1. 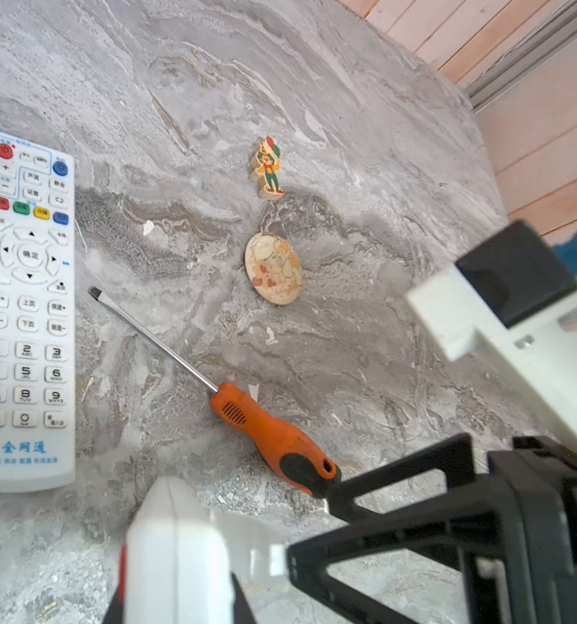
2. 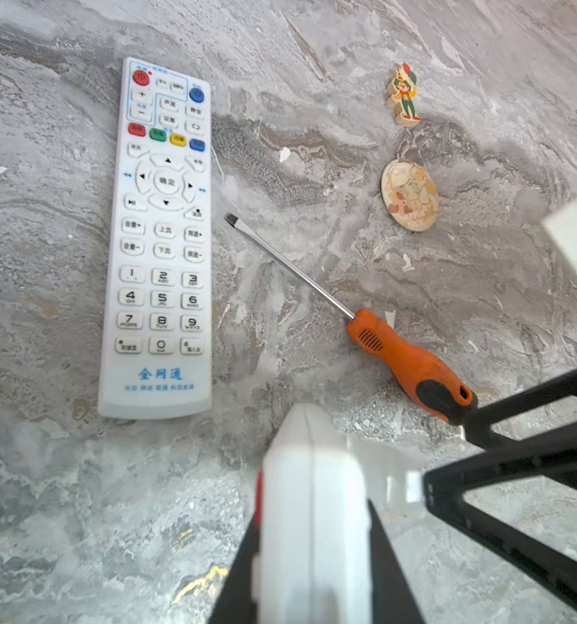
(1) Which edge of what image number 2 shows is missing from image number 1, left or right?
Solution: left
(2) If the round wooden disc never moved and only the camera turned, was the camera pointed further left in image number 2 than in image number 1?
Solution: yes
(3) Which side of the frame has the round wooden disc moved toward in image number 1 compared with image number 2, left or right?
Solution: left
